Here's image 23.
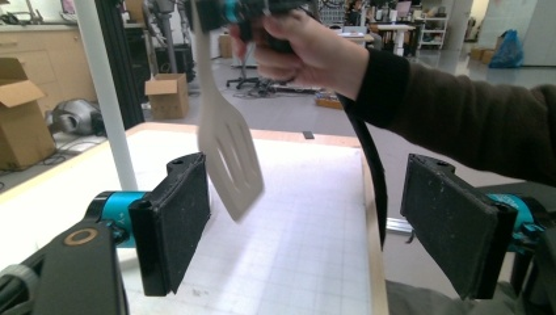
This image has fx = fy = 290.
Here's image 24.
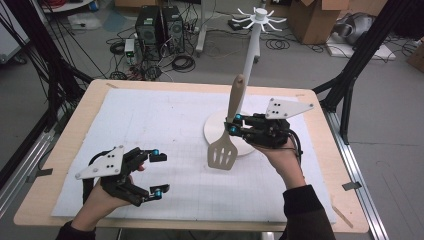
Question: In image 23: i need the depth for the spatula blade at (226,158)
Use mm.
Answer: 229 mm

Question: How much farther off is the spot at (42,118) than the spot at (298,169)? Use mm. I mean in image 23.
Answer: 1412 mm

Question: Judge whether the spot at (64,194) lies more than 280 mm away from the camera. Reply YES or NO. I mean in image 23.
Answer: YES

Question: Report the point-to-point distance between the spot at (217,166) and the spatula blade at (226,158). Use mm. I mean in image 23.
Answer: 13 mm

